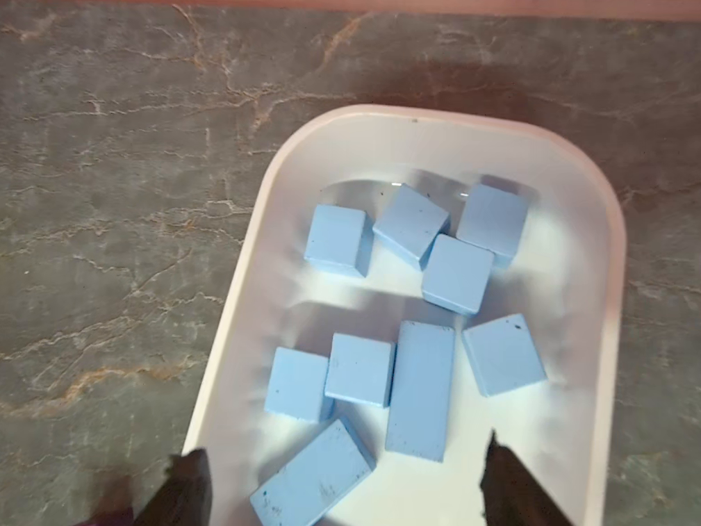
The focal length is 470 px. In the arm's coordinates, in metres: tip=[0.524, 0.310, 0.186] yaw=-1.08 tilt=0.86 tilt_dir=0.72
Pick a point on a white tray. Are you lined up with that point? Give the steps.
White tray: at (615, 270)
Spot straight below the gripper: (419, 439)
Gap right in the image ≈ 0.085 m
Gap up in the image ≈ 0.062 m
Image right, in the arm's axes = (cos(yaw), sin(yaw)) = (cos(-1.08), sin(-1.08)) = (0.471, -0.882)
Image up, in the arm's axes = (-sin(yaw), cos(yaw)) = (0.882, 0.471)
Move = gap right × image right + gap up × image up = 0.085 × (0.471, -0.882) + 0.062 × (0.882, 0.471) = (0.095, -0.046) m
Target = tip + move = (0.524, 0.310) + (0.095, -0.046) = (0.619, 0.264) m
Length of the move = √(0.095² + (-0.046)²) = 0.106 m
Lined up (within 0.02 m)? 0.106 ≥ 0.02, so no
